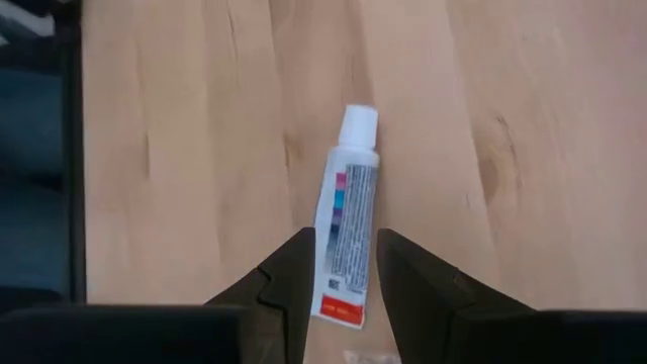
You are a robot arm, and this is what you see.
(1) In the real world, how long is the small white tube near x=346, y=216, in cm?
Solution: 10.1 centimeters
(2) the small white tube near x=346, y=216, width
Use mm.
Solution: 25 millimeters
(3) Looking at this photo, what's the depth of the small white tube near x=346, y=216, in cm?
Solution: 14.8 centimeters
